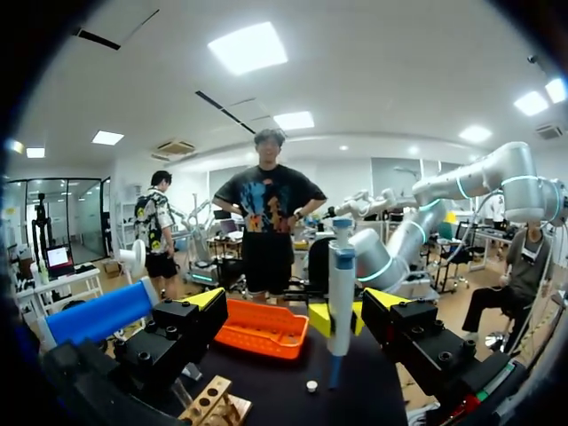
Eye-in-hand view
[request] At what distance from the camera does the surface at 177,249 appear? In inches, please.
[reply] About 151.6 in.
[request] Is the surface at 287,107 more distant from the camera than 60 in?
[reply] Yep.
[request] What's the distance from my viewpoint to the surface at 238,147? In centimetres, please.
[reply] About 392.9 cm.
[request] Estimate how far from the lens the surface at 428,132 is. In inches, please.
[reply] About 111.2 in.
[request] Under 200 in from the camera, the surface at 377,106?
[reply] Yep.
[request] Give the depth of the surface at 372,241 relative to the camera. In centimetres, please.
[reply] About 40.0 cm.
